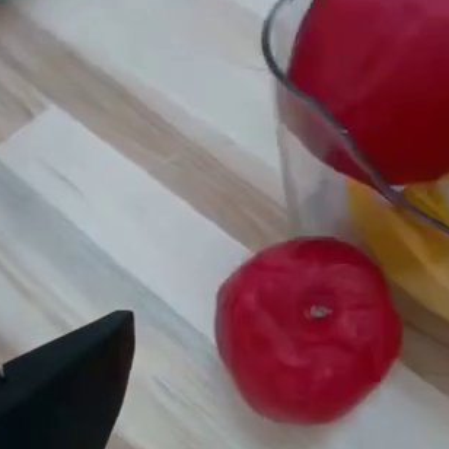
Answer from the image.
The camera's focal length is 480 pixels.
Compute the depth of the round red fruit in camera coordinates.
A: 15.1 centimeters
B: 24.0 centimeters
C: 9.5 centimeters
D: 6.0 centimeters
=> A
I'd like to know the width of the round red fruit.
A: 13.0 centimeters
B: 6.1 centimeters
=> B
